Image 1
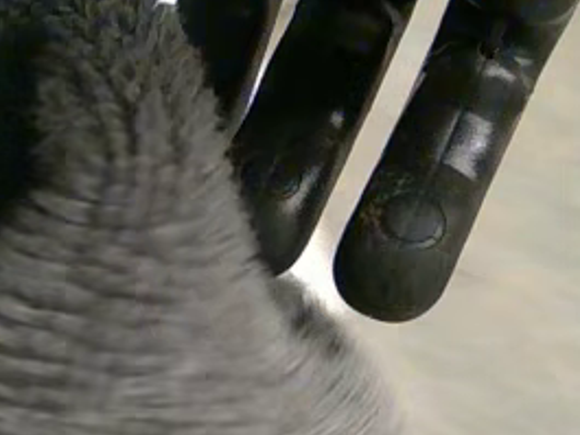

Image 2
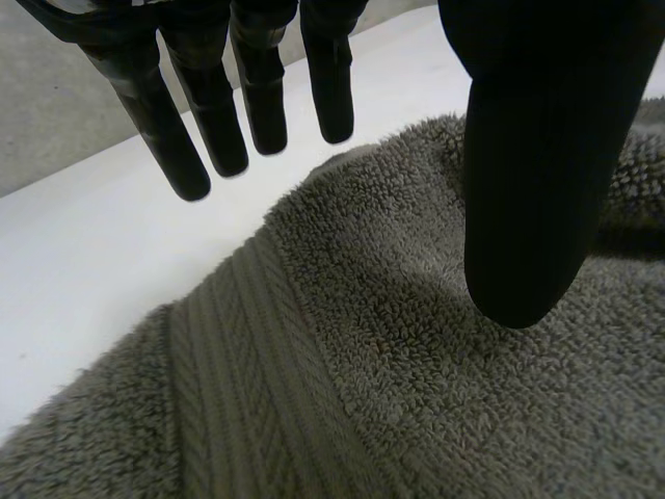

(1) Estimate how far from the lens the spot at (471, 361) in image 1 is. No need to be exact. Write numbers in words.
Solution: seventy centimetres
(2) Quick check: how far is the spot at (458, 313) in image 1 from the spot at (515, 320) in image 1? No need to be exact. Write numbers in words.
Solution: four centimetres
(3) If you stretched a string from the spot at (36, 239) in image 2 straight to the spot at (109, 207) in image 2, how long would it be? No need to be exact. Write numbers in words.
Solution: six centimetres
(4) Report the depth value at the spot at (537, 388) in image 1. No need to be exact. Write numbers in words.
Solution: sixty-seven centimetres
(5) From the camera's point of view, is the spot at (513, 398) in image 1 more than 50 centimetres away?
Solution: yes
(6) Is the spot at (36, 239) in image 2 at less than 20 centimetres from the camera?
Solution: no
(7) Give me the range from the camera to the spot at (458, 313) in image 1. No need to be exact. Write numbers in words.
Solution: seventy-two centimetres
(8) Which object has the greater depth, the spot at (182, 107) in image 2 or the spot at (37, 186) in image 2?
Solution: the spot at (182, 107) in image 2
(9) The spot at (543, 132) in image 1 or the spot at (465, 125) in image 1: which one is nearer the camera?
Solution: the spot at (465, 125) in image 1
